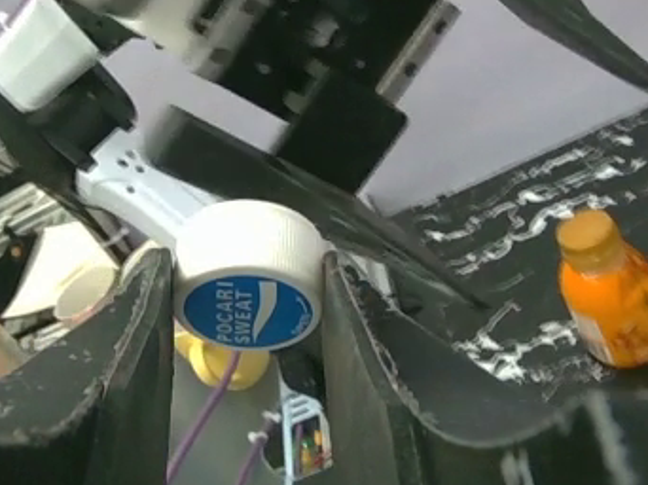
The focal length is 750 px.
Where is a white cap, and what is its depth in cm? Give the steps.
Position in the image: (247, 256)
Endpoints: (252, 201), (252, 349)
Span in pixels = 349 - 201 = 148 px
Physical span ~ 2.8 cm
Distance from the camera = focal length * physical span / span in pixels = 750 * 2.8 / 148 = 14.2 cm
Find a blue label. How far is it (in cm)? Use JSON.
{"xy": [251, 313], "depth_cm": 13.7}
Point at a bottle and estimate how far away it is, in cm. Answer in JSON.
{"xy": [609, 288], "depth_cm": 52.0}
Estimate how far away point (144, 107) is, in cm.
85.2
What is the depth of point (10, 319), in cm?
109.5
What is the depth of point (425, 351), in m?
0.090
